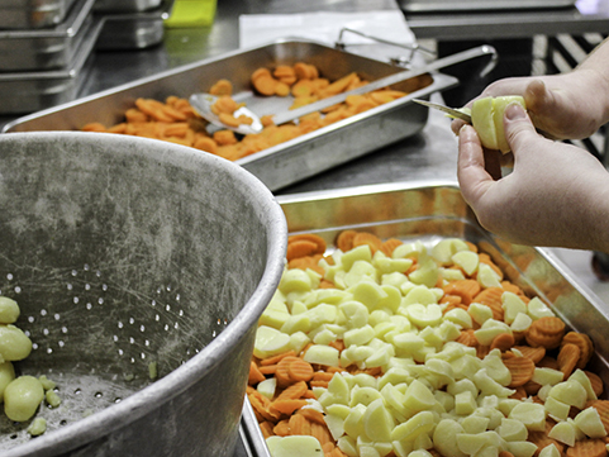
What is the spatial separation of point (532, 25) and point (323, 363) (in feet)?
6.88

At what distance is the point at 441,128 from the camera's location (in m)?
1.72

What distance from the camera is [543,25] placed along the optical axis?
8.75ft

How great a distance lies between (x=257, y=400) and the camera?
0.99m

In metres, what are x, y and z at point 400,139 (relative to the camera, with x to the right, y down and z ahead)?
(0.23, -0.21, 1.60)

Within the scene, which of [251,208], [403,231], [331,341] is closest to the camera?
[251,208]

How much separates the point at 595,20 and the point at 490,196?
2.15 metres

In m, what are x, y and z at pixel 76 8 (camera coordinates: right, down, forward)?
(-0.62, -0.60, 1.83)

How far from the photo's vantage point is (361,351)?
3.44ft

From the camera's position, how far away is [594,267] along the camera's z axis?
2920mm

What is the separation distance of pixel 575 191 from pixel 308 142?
726 millimetres

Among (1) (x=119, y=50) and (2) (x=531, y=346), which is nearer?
(2) (x=531, y=346)

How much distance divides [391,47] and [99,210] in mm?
1428

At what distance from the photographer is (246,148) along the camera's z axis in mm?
1478

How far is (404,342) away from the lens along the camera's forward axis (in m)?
1.06

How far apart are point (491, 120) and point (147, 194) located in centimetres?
48

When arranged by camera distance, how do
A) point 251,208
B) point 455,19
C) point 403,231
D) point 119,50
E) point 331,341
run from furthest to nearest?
point 455,19
point 119,50
point 403,231
point 331,341
point 251,208

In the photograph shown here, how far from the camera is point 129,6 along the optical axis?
219 cm

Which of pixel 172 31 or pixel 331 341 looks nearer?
pixel 331 341

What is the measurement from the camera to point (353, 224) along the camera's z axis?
1.41m

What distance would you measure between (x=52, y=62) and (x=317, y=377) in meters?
1.15

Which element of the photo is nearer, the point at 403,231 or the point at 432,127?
the point at 403,231

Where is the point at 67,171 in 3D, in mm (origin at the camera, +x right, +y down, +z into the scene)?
(-306, -74, 865)
